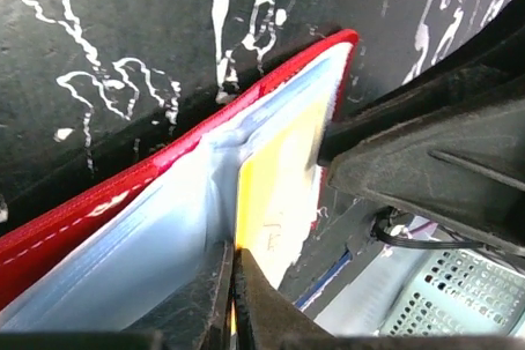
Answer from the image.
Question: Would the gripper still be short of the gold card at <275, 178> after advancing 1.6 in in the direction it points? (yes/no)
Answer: No.

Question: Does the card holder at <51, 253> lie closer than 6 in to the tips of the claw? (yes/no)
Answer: Yes.

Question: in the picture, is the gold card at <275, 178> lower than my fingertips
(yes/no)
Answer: No.

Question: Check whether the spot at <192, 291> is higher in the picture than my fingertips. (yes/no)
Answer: No.

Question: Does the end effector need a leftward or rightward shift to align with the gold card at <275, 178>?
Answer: Right.

